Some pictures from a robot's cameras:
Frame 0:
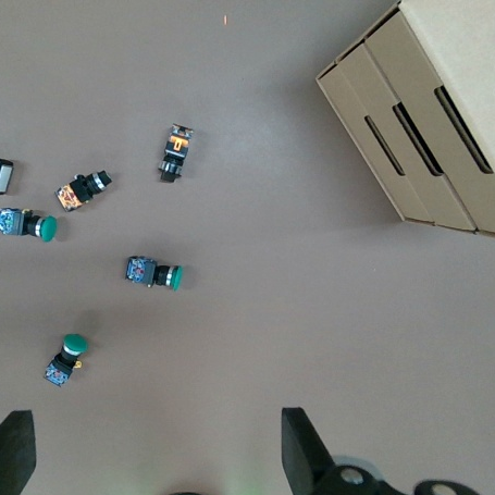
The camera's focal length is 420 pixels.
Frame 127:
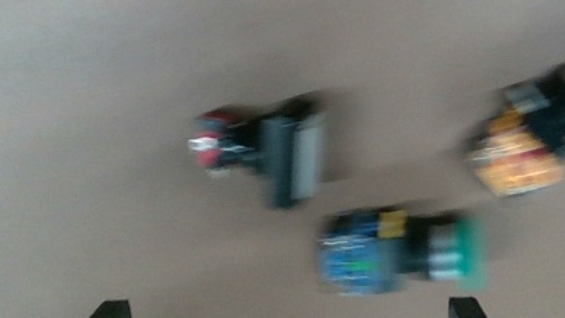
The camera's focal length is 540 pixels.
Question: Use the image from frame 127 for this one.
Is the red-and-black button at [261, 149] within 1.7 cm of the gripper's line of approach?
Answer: no

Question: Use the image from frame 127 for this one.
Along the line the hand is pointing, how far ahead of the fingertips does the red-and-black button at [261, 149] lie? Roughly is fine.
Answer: 11 cm

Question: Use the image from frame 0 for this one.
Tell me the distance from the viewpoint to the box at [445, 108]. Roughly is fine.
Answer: 36 cm

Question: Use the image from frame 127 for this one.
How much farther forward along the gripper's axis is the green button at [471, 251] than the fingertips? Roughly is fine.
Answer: 10 cm

